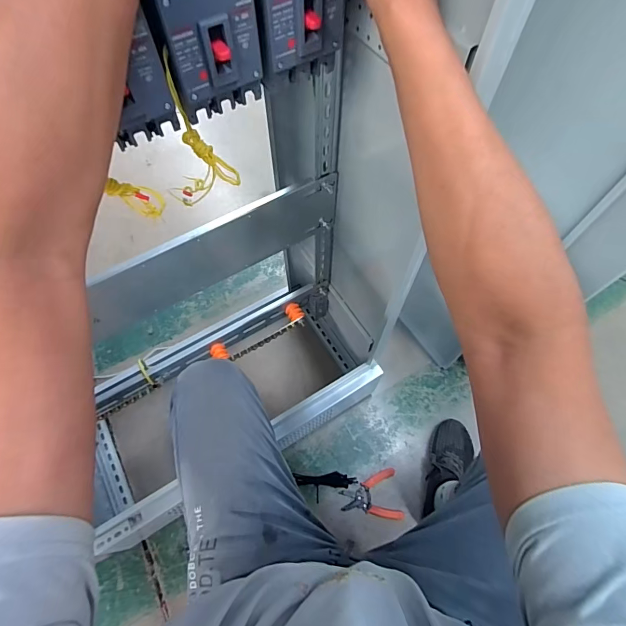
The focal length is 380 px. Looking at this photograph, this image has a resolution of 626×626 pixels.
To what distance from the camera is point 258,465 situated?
60.6cm

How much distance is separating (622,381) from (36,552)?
1382 millimetres

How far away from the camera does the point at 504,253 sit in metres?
0.26

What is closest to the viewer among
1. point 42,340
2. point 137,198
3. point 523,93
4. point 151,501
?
point 42,340

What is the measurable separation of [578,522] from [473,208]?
0.20 metres

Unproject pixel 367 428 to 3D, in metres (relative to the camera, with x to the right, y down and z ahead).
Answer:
(0.145, 0.309, 1.016)

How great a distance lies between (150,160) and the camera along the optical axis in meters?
1.46

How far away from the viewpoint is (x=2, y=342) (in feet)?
0.57

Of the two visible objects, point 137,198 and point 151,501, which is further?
point 151,501

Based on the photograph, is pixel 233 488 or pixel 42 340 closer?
pixel 42 340

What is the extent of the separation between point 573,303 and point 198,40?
0.34m

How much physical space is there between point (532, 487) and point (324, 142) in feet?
1.58

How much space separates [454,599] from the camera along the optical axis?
493mm

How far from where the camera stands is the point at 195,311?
3.859 ft

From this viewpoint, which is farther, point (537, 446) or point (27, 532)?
point (537, 446)

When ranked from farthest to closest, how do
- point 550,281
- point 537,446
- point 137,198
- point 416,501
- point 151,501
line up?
point 416,501
point 151,501
point 137,198
point 550,281
point 537,446

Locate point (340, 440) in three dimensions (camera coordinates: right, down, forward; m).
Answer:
(0.071, 0.333, 0.998)

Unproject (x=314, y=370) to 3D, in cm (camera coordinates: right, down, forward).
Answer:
(0.5, 16.6, 109.4)

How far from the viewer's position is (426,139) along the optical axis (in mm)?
281

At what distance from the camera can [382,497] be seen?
3.078 feet

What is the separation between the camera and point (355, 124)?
52.5cm

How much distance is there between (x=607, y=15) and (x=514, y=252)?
472 millimetres

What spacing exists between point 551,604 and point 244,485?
1.485 ft
